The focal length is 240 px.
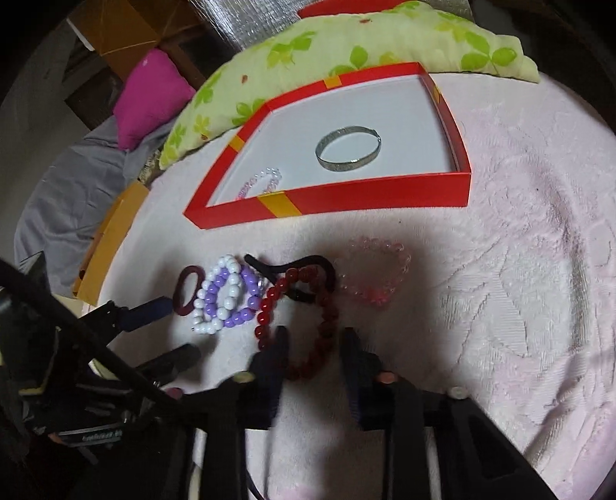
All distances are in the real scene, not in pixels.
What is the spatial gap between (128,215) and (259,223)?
537 millimetres

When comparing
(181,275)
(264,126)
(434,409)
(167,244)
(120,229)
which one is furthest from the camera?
(120,229)

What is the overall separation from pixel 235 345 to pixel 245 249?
0.083 m

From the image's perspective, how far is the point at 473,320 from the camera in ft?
0.331

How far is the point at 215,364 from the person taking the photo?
0.159 meters

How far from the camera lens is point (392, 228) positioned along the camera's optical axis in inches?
5.77

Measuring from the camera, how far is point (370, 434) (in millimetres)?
99

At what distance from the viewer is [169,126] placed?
0.607 metres

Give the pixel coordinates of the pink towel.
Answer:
(520,269)

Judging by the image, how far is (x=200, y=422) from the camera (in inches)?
2.44

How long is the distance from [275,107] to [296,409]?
16.77 inches

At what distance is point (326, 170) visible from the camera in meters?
0.196

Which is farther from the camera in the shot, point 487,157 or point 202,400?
point 487,157

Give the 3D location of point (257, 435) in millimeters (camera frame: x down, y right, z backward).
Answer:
(105, -35, -121)

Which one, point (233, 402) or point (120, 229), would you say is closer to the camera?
point (233, 402)

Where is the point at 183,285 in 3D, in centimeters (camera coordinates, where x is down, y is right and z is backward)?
(1.6, -13.5, -22.2)

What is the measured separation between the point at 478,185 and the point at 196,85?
103.4 centimetres

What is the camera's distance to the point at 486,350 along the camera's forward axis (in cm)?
9.1
